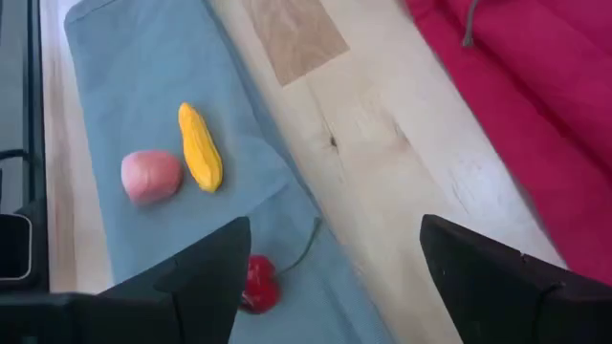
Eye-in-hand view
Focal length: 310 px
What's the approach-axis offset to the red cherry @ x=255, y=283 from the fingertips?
About 1.1 cm.
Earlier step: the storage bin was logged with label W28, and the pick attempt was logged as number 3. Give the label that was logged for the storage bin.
W28
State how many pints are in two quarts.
Four pints
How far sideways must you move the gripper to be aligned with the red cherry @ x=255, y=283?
3.2 cm to the left to line up with the red cherry @ x=255, y=283.
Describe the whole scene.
A gripper is held over a light wooden surface with cloths of different colors lying on it. Several small objects that look like toy food rest on one of the cloths. Another cloth lies off to the side with a cord near its edge.
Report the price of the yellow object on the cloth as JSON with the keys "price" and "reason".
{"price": null, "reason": "The price can't be told from the photo."}
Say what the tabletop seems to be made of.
The tabletop seems to be made of wood.
